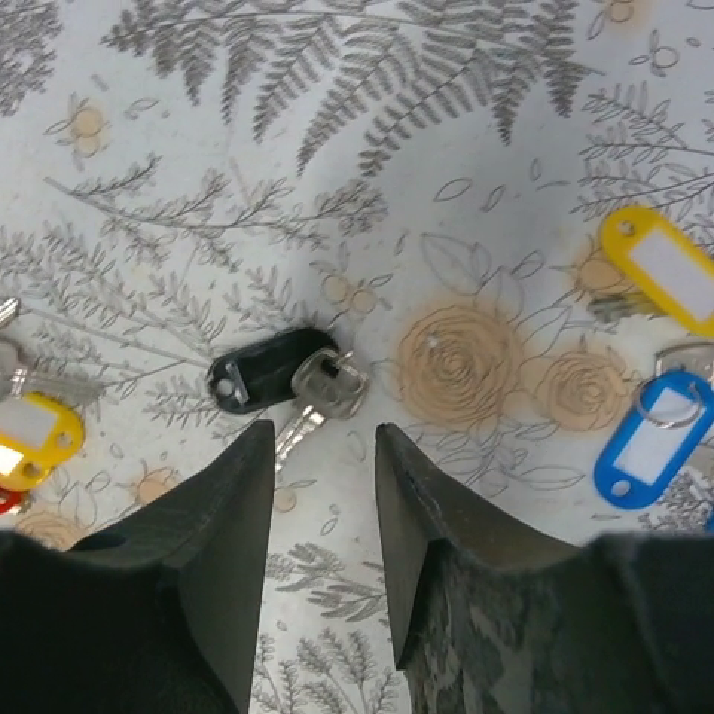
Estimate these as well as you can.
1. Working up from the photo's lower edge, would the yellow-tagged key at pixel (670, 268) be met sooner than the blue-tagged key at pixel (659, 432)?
no
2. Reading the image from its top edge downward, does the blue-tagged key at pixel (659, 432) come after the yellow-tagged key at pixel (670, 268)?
yes
